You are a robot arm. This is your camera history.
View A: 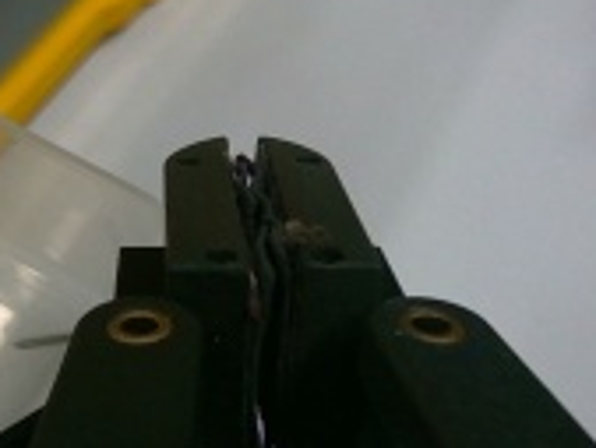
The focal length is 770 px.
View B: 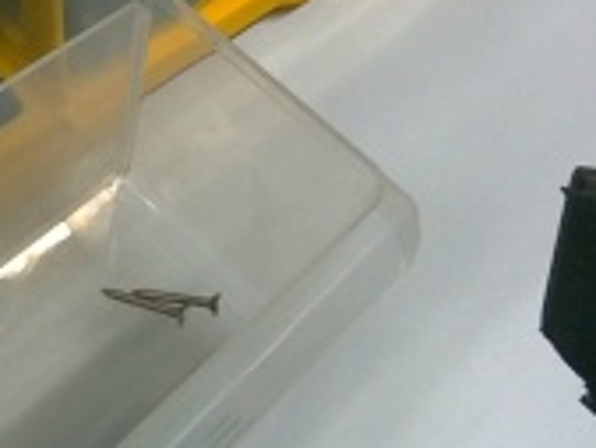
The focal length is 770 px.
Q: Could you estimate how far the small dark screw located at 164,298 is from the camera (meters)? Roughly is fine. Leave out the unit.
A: 0.24
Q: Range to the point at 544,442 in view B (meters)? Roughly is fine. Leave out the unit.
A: 0.25
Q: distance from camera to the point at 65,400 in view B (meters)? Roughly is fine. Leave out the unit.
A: 0.21
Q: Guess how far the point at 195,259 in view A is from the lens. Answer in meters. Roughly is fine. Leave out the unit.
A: 0.08
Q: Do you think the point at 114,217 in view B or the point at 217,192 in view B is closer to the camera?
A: point at 217,192 in view B
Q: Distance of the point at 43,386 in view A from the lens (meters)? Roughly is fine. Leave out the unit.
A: 0.24
